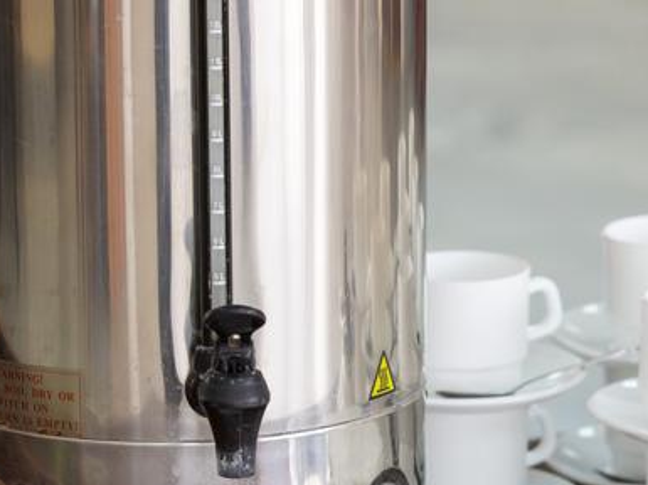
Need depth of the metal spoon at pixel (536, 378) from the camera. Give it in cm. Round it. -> 199 cm.
